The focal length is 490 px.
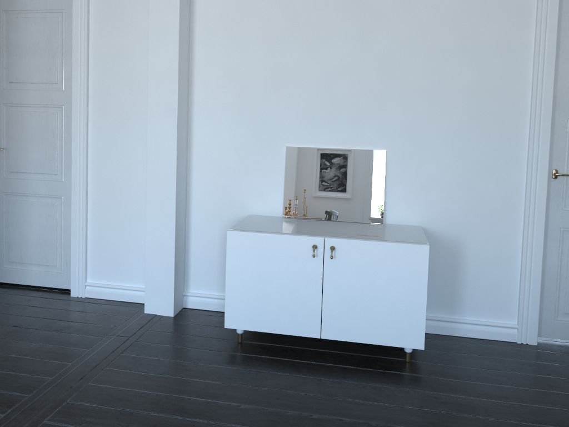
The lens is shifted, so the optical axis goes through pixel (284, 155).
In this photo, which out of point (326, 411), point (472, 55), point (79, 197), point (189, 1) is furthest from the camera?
point (79, 197)

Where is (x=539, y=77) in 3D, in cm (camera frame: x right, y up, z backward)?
(163, 50, -313)

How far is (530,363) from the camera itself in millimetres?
2947

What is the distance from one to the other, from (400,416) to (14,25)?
386 centimetres

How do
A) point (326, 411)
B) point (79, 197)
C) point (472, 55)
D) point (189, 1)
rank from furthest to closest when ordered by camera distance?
point (79, 197) > point (189, 1) > point (472, 55) > point (326, 411)

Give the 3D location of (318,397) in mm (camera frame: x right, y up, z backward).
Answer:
(176, -1243, -2513)

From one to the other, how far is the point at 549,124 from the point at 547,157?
0.21m

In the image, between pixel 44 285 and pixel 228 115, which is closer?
pixel 228 115

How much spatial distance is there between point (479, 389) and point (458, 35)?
84.1 inches

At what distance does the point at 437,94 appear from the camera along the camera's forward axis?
3.27m

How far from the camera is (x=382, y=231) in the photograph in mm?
8467

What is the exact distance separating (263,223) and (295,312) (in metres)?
4.43

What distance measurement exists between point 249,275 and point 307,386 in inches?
28.0

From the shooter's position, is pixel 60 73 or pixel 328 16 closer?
pixel 328 16

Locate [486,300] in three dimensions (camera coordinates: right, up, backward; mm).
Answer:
(1356, -975, -3284)

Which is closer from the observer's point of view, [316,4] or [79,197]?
[316,4]

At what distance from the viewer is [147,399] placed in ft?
8.01

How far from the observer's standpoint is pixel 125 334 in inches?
125

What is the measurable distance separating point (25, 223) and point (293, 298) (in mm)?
2399

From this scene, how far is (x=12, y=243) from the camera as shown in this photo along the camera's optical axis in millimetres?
3989

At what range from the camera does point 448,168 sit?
3284 millimetres

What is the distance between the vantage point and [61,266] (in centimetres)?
392

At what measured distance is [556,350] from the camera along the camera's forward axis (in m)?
3.14
